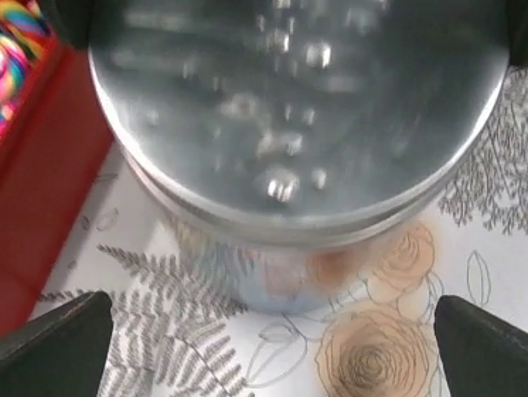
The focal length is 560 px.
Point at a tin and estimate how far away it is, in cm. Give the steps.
Pixel: (296, 65)
Edge pixels: (101, 103), (493, 103)
Apparent size = 493 − 101 = 392 px
Actual size ≈ 7.4 cm
Depth = focal length × actual size / apparent size = 560 × 7.4 / 392 = 10.6 cm
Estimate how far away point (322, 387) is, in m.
0.189
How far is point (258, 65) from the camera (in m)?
0.106
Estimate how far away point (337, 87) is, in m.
0.105
